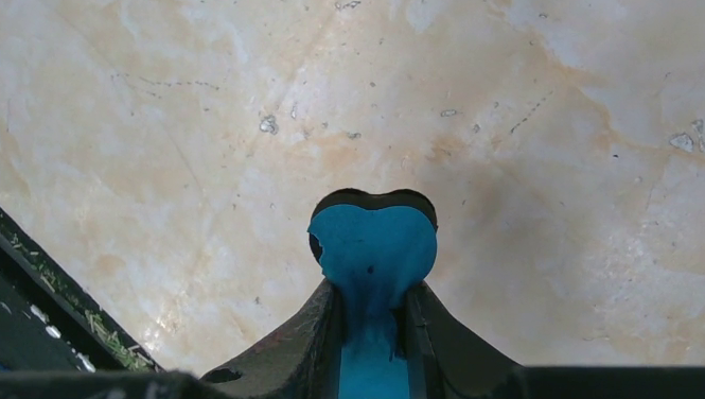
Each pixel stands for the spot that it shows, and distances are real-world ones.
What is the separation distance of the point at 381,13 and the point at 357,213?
105mm

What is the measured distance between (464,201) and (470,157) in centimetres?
1.8

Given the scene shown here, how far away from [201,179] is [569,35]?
0.181 m

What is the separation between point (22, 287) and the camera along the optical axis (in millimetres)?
318

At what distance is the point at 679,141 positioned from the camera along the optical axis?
15.4cm

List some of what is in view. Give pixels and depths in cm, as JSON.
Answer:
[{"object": "blue eraser", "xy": [371, 249], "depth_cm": 12.6}]

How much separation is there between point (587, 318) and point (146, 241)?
0.229 m

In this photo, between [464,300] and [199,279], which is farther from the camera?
[199,279]

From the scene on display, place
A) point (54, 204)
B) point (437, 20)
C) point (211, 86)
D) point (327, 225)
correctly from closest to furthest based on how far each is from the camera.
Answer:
point (327, 225), point (437, 20), point (211, 86), point (54, 204)

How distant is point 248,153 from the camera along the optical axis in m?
0.228

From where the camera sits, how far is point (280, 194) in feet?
0.736

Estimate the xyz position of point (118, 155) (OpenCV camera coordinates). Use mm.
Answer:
(-127, -24, 262)

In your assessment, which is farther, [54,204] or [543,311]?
[54,204]

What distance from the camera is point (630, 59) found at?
157mm

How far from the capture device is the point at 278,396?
6.0 cm

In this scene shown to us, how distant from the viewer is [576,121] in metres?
0.167

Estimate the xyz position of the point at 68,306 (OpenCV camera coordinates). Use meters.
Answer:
(-0.183, 0.070, 0.308)

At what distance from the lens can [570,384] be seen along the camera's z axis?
3.2 cm
